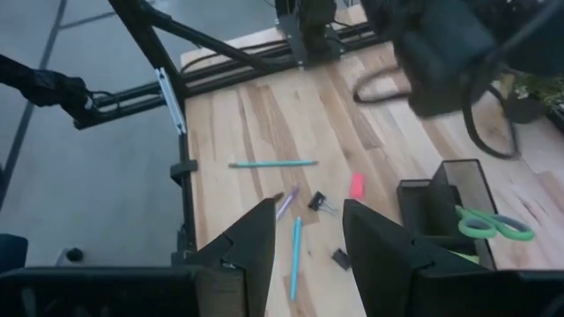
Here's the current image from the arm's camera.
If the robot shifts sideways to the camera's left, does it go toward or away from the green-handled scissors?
away from
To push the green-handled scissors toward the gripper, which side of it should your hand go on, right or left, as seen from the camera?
right
